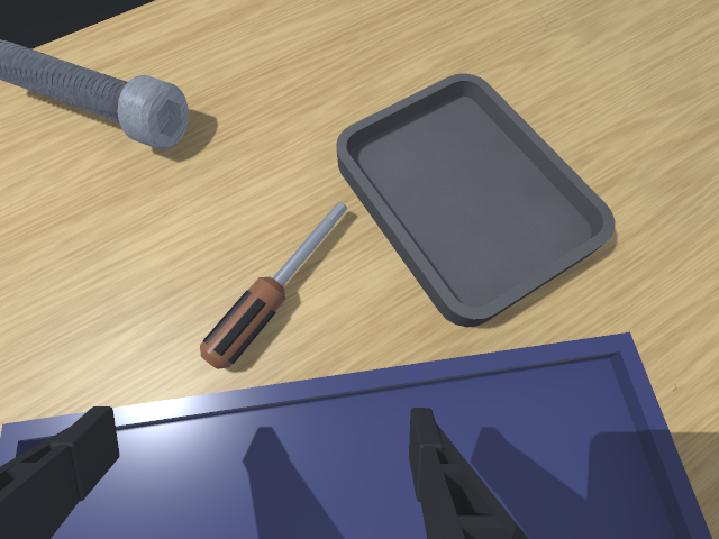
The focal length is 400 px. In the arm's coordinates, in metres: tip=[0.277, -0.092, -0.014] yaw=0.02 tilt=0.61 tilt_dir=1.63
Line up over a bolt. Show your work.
Bolt: pixel (101, 94)
Where the gripper would land, going straight down: (295, 431)
Gap right in the image ~ -0.097 m
Gap up in the image ~ 0.146 m
Image right, in the arm's axes = (cos(yaw), sin(yaw)) = (cos(0.02), sin(0.02)) = (1.000, 0.020)
Image up, in the arm's axes = (-sin(yaw), cos(yaw)) = (-0.020, 1.000)
Move = gap right * image right + gap up * image up = -0.097 * (1.000, 0.020) + 0.146 * (-0.020, 1.000) = (-0.100, 0.144) m
Goal = tip + move = (0.277, -0.092) + (-0.100, 0.144) = (0.177, 0.052) m
Distance to move = sqrt((-0.100)**2 + 0.144**2) = 0.175 m
Lined up already (within 0.02 m)? 0.175 >= 0.02, so no
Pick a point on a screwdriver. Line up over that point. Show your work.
Screwdriver: pixel (260, 303)
Where the gripper would land, going straight down: (295, 431)
Gap right in the image ~ -0.015 m
Gap up in the image ~ 0.046 m
Image right, in the arm's axes = (cos(yaw), sin(yaw)) = (cos(0.02), sin(0.02)) = (1.000, 0.020)
Image up, in the arm's axes = (-sin(yaw), cos(yaw)) = (-0.020, 1.000)
Move = gap right * image right + gap up * image up = -0.015 * (1.000, 0.020) + 0.046 * (-0.020, 1.000) = (-0.016, 0.046) m
Goal = tip + move = (0.277, -0.092) + (-0.016, 0.046) = (0.261, -0.046) m
Distance to move = sqrt((-0.016)**2 + 0.046**2) = 0.049 m
Lined up already (within 0.02 m)? 0.049 >= 0.02, so no
